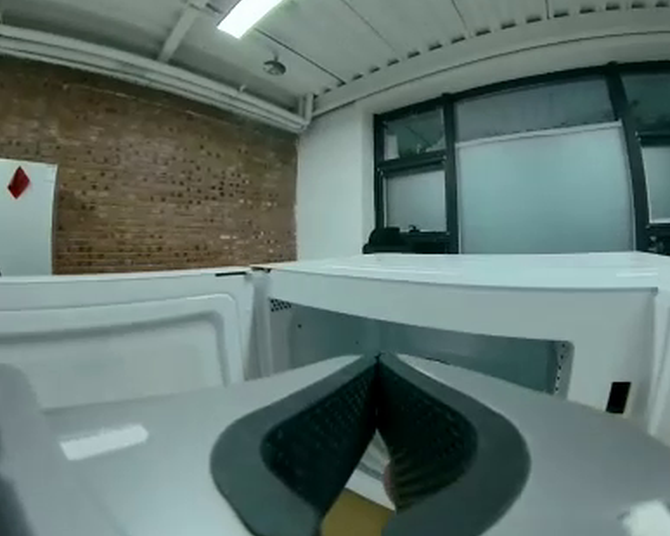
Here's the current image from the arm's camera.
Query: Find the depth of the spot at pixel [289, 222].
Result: 11.4 feet
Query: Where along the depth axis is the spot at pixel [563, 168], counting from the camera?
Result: 5.4 feet
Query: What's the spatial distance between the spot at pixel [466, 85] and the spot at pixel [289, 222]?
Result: 8.8 feet
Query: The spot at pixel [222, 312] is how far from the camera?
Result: 0.9 feet
